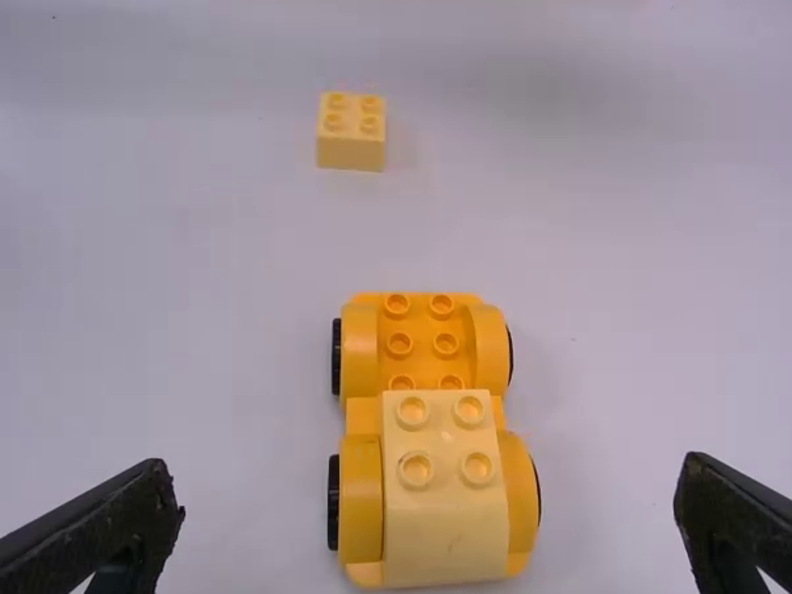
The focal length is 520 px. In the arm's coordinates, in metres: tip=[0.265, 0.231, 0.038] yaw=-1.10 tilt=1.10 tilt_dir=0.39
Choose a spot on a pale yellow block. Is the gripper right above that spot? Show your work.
Pale yellow block: at (445, 502)
Spot straight below the gripper: (402, 537)
Gap right in the image ≈ 0.011 m
Gap up in the image ≈ 0.008 m
Image right, in the arm's axes = (cos(yaw), sin(yaw)) = (cos(-1.10), sin(-1.10)) = (0.454, -0.891)
Image up, in the arm's axes = (-sin(yaw), cos(yaw)) = (0.891, 0.454)
Move = gap right × image right + gap up × image up = 0.011 × (0.454, -0.891) + 0.008 × (0.891, 0.454) = (0.012, -0.006) m
Goal = tip + move = (0.265, 0.231) + (0.012, -0.006) = (0.277, 0.225) m
Distance to move = √(0.012² + (-0.006)²) = 0.013 m
Lined up (within 0.02 m)? 0.013 < 0.02, so yes
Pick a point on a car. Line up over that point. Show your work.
Car: at (422, 344)
Spot straight below the gripper: (402, 537)
Gap right in the image ≈ 0.007 m
Gap up in the image ≈ 0.065 m
Image right, in the arm's axes = (cos(yaw), sin(yaw)) = (cos(-1.10), sin(-1.10)) = (0.454, -0.891)
Image up, in the arm's axes = (-sin(yaw), cos(yaw)) = (0.891, 0.454)
Move = gap right × image right + gap up × image up = 0.007 × (0.454, -0.891) + 0.065 × (0.891, 0.454) = (0.061, 0.023) m
Goal = tip + move = (0.265, 0.231) + (0.061, 0.023) = (0.326, 0.254) m
Distance to move = √(0.061² + 0.023²) = 0.065 m
Lined up already (within 0.02 m)? 0.065 ≥ 0.02, so no
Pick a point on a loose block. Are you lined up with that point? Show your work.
Loose block: at (350, 133)
Spot straight below the gripper: (402, 537)
Gap right in the image ≈ -0.027 m
Gap up in the image ≈ 0.176 m
Image right, in the arm's axes = (cos(yaw), sin(yaw)) = (cos(-1.10), sin(-1.10)) = (0.454, -0.891)
Image up, in the arm's axes = (-sin(yaw), cos(yaw)) = (0.891, 0.454)
Move = gap right × image right + gap up × image up = -0.027 × (0.454, -0.891) + 0.176 × (0.891, 0.454) = (0.145, 0.104) m
Goal = tip + move = (0.265, 0.231) + (0.145, 0.104) = (0.410, 0.335) m
Distance to move = √(0.145² + 0.104²) = 0.178 m
Lined up (within 0.02 m)? 0.178 ≥ 0.02, so no
